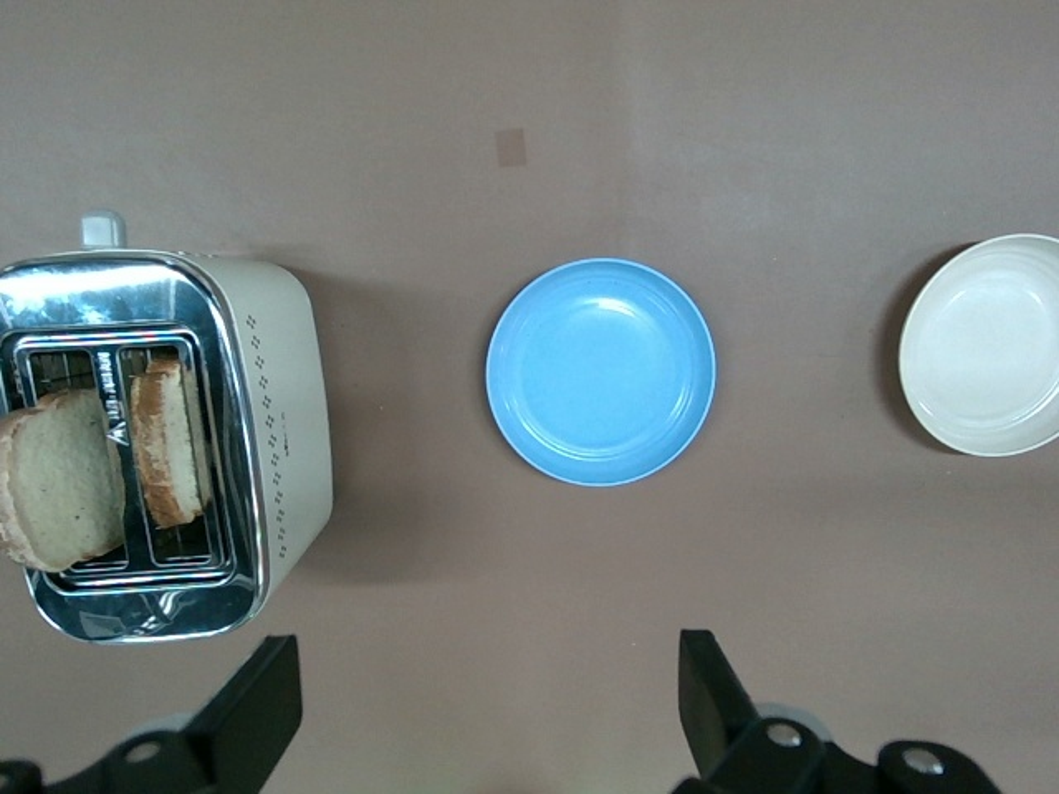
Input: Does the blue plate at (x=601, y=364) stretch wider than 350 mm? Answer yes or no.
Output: no
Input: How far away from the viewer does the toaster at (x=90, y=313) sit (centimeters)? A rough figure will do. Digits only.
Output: 37
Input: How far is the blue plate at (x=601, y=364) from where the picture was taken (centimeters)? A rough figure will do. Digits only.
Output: 56
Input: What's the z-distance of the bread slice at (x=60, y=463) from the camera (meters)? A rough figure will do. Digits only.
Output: 0.37
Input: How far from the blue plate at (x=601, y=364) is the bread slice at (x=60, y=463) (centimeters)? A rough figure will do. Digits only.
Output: 39
